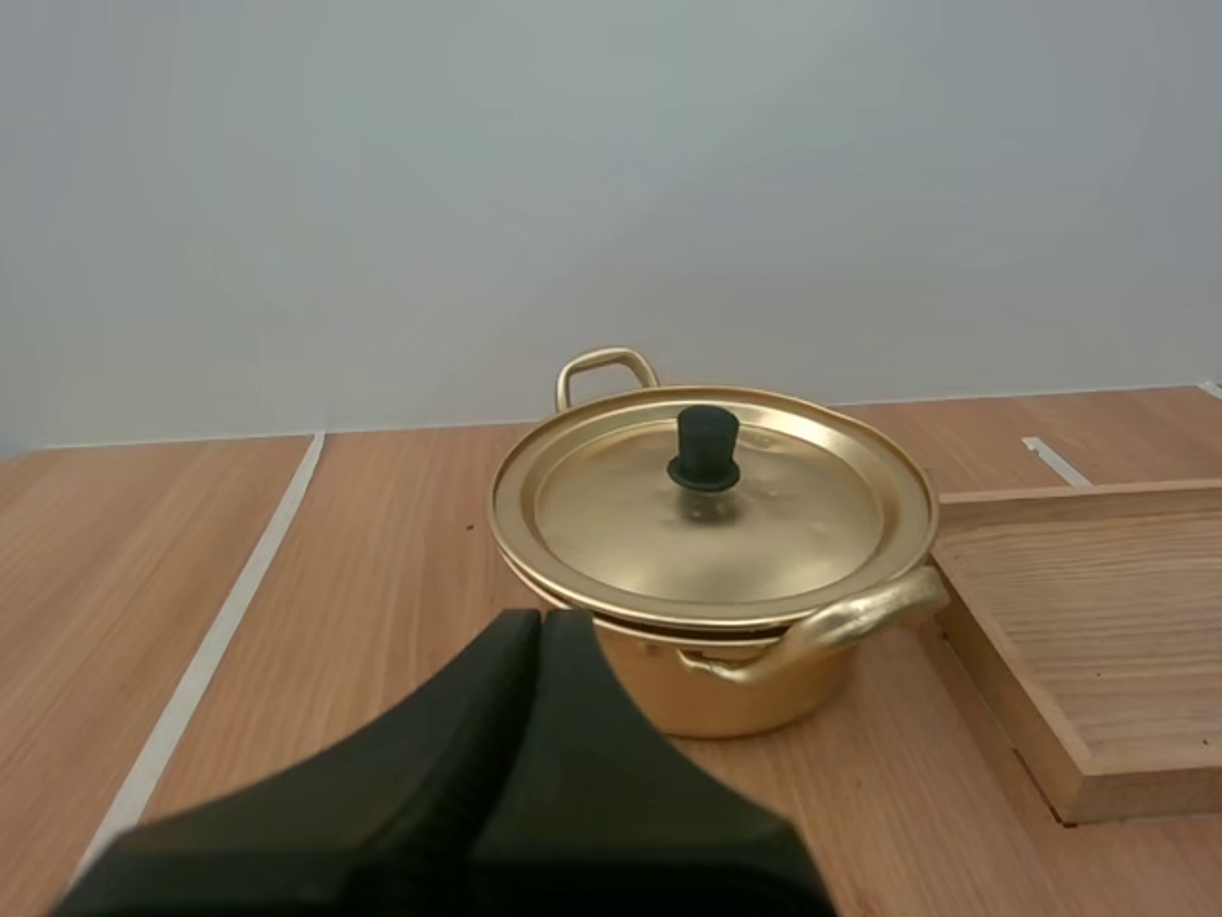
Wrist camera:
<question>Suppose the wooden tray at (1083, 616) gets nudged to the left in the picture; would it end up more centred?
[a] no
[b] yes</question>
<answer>b</answer>
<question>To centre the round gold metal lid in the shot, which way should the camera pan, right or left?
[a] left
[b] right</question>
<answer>b</answer>
